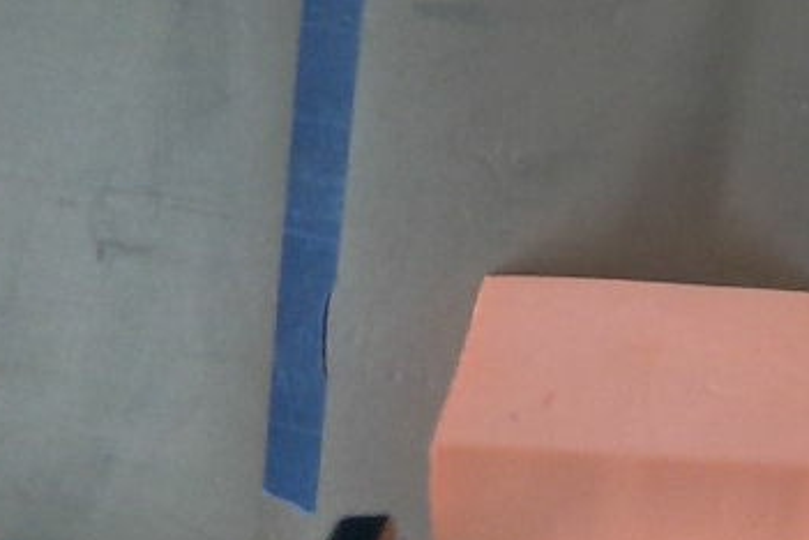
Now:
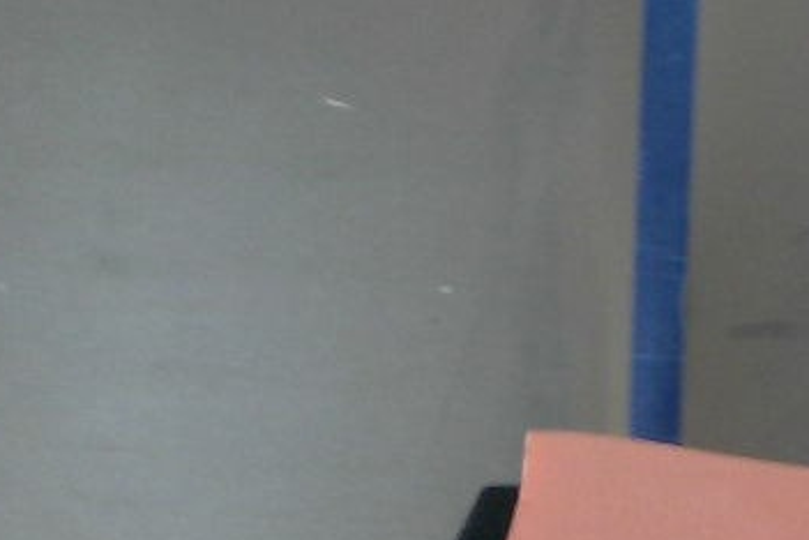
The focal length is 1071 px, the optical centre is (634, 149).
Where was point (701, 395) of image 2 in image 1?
[379, 78]
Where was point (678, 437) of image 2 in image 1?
[351, 123]
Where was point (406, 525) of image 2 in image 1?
[43, 185]
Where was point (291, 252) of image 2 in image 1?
out of view
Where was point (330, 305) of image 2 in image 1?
out of view
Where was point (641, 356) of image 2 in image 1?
[314, 24]
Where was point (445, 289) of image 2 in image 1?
out of view
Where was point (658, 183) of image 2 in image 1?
out of view
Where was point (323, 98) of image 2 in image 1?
out of view
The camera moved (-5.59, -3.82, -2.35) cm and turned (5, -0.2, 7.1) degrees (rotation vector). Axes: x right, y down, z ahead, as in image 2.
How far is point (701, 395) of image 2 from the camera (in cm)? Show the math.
In image 1: (379, 78)
Lens distortion: small
Corrected for the turn = (379, 78) rotated by (-5, 0.2, -7.1) degrees = (382, 203)
Disparity in x = 382 - 701 = -319 px
Pixels from centre = 382 - 634 = -252 px
Depth = (focal length * move right - pixels from centre * move ahead) / disparity = (1071 * (-5.59) - (-252) * (-2.35)) / (-319) = (-5986.89 - 592.2) / (-319) = -6579.09 / (-319) = 20.6 cm
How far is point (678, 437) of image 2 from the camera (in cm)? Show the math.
In image 1: (351, 123)
Lens distortion: small
Corrected for the turn = (351, 123) rotated by (-5, 0.2, -7.1) degrees = (359, 251)
Disparity in x = 359 - 678 = -319 px
Pixels from centre = 359 - 634 = -275 px
Depth = (focal length * move right - pixels from centre * move ahead) / disparity = (1071 * (-5.59) - (-275) * (-2.35)) / (-319) = (-5986.89 - 646.25) / (-319) = -6633.14 / (-319) = 20.8 cm
